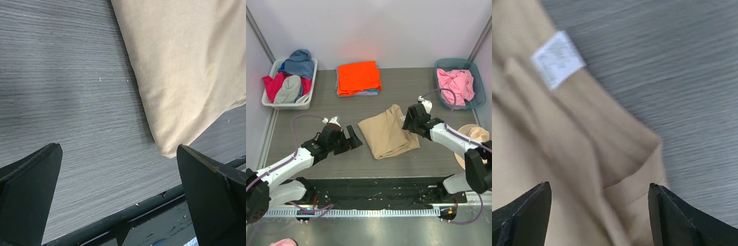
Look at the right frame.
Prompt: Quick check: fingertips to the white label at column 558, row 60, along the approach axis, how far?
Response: That'd be 91 millimeters.

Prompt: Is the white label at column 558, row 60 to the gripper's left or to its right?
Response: The answer is left.

